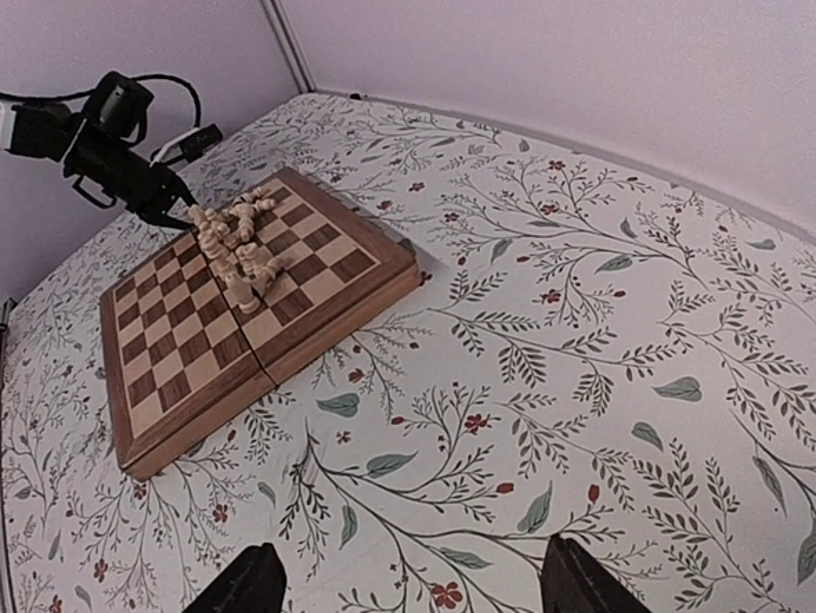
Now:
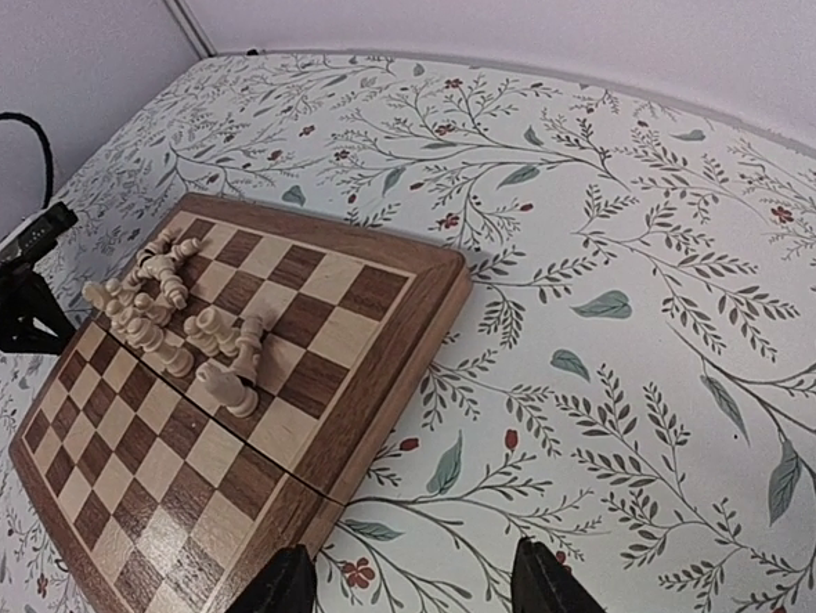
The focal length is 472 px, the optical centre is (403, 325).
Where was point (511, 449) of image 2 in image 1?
[592, 501]
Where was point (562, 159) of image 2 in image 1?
[652, 254]
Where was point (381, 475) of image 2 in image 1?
[477, 511]
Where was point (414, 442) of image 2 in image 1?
[509, 486]
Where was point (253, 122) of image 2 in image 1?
[361, 168]
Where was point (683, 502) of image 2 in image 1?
[729, 560]
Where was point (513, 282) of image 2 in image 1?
[605, 359]
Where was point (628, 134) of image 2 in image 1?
[710, 237]
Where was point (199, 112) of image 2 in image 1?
[303, 147]
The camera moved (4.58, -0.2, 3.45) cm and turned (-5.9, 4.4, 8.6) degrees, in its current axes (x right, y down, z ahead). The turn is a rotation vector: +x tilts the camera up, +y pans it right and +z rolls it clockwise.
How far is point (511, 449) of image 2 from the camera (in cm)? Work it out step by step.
Same point in image 1: (592, 501)
Lens distortion: too large to triangulate
Depth by eye ≈ 21.2 cm
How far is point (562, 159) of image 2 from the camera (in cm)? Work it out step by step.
Same point in image 1: (652, 254)
Lens distortion: too large to triangulate
Depth by eye ≈ 30.0 cm
